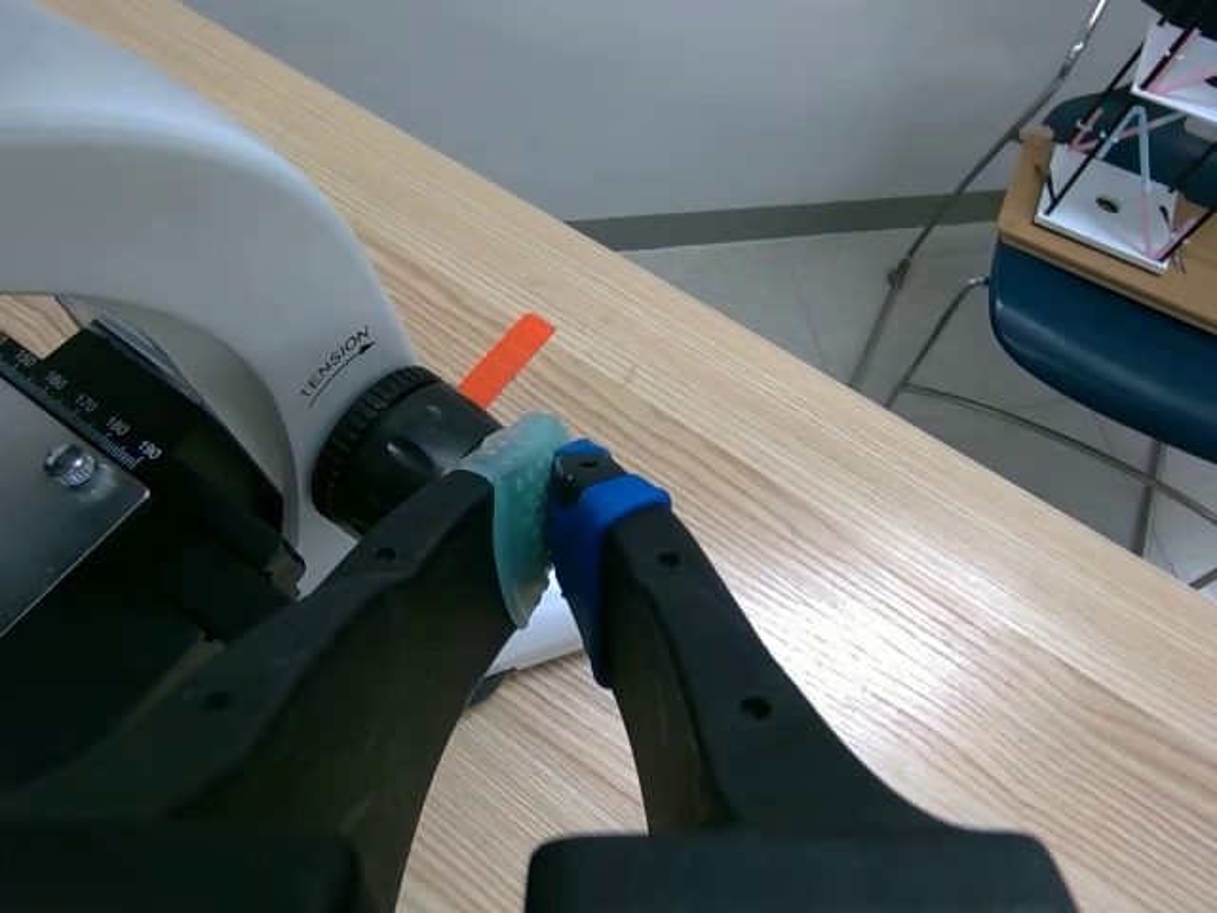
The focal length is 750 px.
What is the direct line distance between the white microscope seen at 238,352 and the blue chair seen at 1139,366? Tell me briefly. Looks like 95.9 cm.
